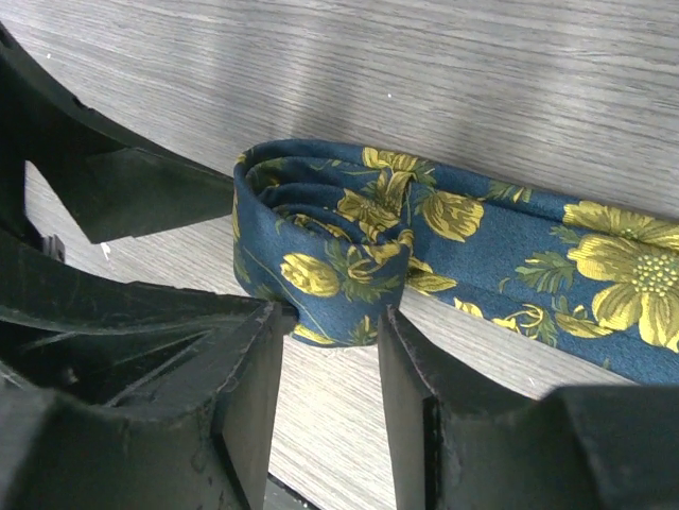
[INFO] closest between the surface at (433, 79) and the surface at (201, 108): the surface at (433, 79)
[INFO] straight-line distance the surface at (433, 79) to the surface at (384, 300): 86 millimetres
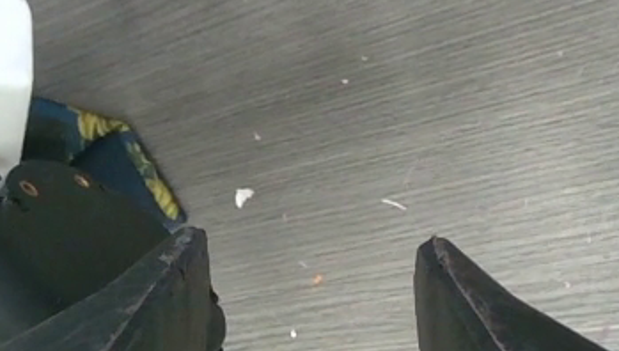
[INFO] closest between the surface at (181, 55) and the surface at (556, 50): the surface at (556, 50)
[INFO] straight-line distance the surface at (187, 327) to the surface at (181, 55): 202 millimetres
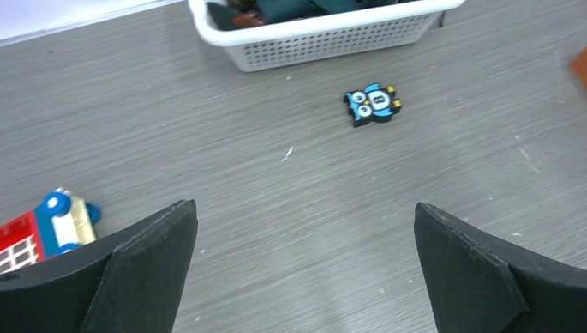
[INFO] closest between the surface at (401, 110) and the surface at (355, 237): the surface at (355, 237)
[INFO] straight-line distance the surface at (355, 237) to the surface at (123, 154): 316 millimetres
